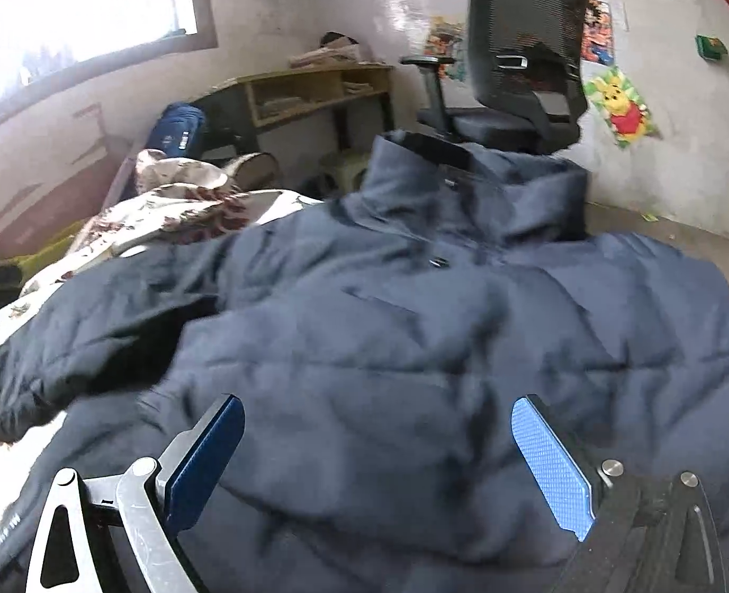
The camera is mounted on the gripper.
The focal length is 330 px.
Along the viewing direction, how far away is the surface at (309, 142)?
[a] 5848 mm [b] 3772 mm [c] 1570 mm [d] 2434 mm
c
How far off is the surface at (313, 85) from whoever took this picture?
[a] 672 mm [b] 980 mm
b
Looking at this photo, what's the depth of the surface at (437, 431)?
[a] 145 mm [b] 72 mm
a
Find the distance between the surface at (428, 267) and the surface at (437, 431).
[a] 175 mm [b] 249 mm
a
The surface at (313, 85) from the surface at (472, 442), distance?
[a] 3166 mm [b] 1210 mm [c] 5121 mm [d] 1957 mm
b
What's the depth to the surface at (378, 32)?
[a] 1308 mm [b] 458 mm [c] 774 mm
a
